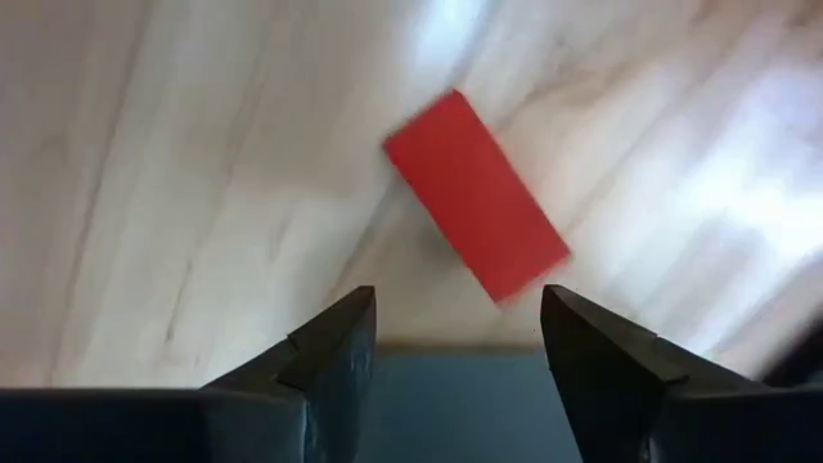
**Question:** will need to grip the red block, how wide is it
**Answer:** Around 3.0 centimeters.

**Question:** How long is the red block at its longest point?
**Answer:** Around 6.8 centimeters.

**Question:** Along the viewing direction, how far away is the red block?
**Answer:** Around 12.9 centimeters.

